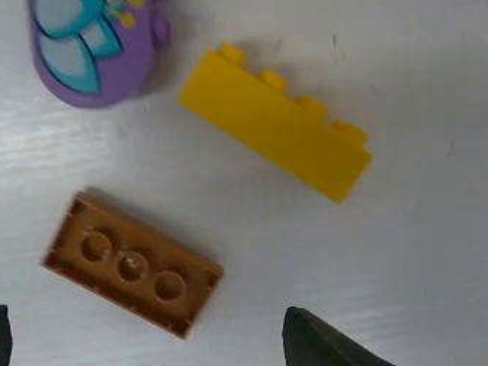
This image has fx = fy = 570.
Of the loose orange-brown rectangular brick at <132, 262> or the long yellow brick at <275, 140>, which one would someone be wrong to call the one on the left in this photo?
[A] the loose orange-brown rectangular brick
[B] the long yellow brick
B
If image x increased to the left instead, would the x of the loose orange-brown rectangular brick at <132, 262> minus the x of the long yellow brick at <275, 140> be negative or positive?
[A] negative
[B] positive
B
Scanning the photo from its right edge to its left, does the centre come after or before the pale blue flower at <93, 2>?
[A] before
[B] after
A
